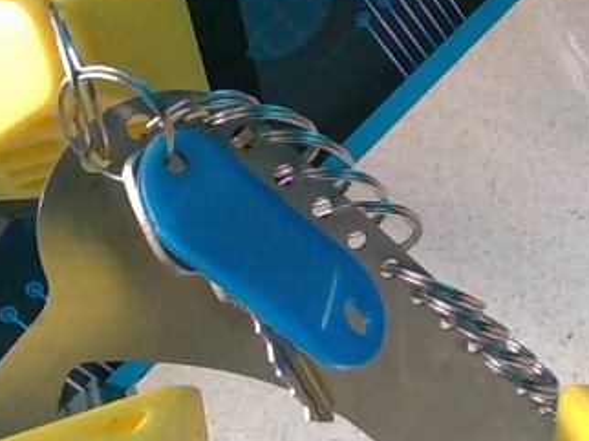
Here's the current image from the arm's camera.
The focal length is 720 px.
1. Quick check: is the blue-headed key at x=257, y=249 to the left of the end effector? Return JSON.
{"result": true}
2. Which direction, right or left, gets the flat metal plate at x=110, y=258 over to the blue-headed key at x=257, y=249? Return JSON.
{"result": "right"}
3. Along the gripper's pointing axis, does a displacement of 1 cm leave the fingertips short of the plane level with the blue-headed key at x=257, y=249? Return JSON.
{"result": true}
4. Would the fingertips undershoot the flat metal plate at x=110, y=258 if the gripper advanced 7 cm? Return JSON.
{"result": false}
